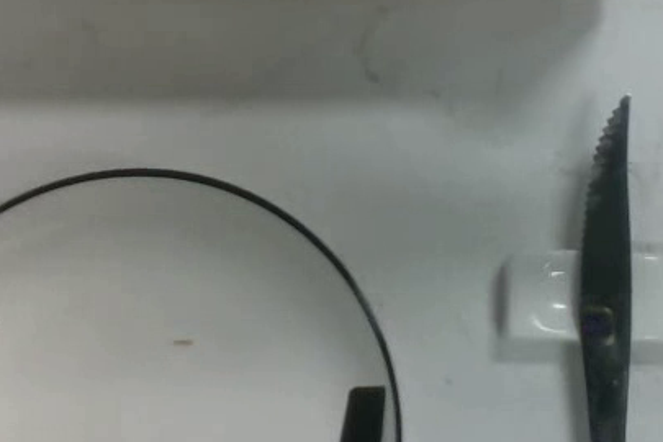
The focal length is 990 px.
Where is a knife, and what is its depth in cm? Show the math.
Pixel: (603, 338)
Endpoints: (578, 333), (631, 333)
Size in the image = 631 - 578 = 53 px
Actual size ≈ 1.6 cm
Depth = focal length · actual size / size in the image = 990 · 1.6 / 53 = 29.9 cm
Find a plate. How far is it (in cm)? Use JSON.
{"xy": [108, 387], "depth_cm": 33.0}
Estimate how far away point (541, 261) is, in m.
0.32
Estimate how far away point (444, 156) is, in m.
0.34
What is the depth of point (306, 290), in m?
0.33
